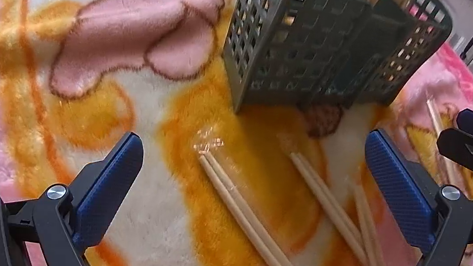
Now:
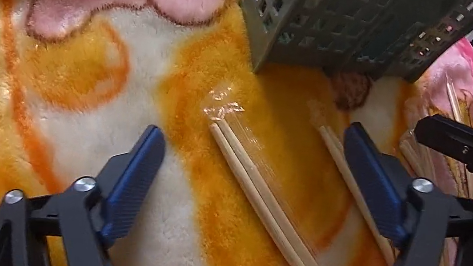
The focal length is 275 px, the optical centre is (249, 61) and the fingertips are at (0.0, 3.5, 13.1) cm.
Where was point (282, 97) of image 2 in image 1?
[259, 132]
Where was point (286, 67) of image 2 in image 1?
[261, 107]
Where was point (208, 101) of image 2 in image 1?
[196, 139]
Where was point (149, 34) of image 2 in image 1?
[148, 89]
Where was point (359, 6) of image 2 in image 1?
[314, 51]
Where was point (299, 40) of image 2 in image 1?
[268, 85]
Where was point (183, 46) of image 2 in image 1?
[176, 97]
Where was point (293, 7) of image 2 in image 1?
[255, 61]
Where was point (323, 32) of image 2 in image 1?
[288, 76]
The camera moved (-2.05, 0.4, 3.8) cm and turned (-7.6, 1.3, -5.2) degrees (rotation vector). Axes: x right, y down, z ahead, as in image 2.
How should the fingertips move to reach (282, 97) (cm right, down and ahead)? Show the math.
In image 1: (259, 132)
Lens distortion: small
Without the rotation = (259, 132) rotated by (7.6, -1.3, 5.2) degrees = (248, 95)
Parallax in x = 248 − 282 = -34 px
Pixels from centre = 248 − 249 = -1 px
Depth = (focal length × move right − pixels from centre × move ahead) / parallax = (275 × (-2.05) − (-1) × 3.8) / (-34) = (-563.75 − (-3.8)) / (-34) = -559.95 / (-34) = 16.5 cm
Right of the camera = (x − centre x) × depth / focal length = (282 − 249) × 16.5 / 275 = 2.0 cm
Down from the camera = (y − centre y) × depth / focal length = (97 − 61) × 16.5 / 275 = 2.2 cm
From the fingertips = (right, down, depth) − fingertips = (2.0, 2.2, 16.5) − (0.0, 3.5, 13.1) = (2.0, -1.3, 3.4) cm
Would the fingertips close on that exact spot? no
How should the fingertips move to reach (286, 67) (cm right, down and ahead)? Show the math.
In image 1: (261, 107)
Lens distortion: small
Without the rotation = (261, 107) rotated by (7.6, -1.3, 5.2) degrees = (252, 71)
Parallax in x = 252 − 286 = -34 px
Pixels from centre = 252 − 249 = 3 px
Depth = (focal length × move right − pixels from centre × move ahead) / parallax = (275 × (-2.05) − 3 × 3.8) / (-34) = (-563.75 − 11.4) / (-34) = -575.15 / (-34) = 16.9 cm
Right of the camera = (x − centre x) × depth / focal length = (286 − 249) × 16.9 / 275 = 2.3 cm
Down from the camera = (y − centre y) × depth / focal length = (67 − 61) × 16.9 / 275 = 0.4 cm
From the fingertips = (right, down, depth) − fingertips = (2.3, 0.4, 16.9) − (0.0, 3.5, 13.1) = (2.3, -3.1, 3.8) cm
Would the fingertips close on that exact spot? no
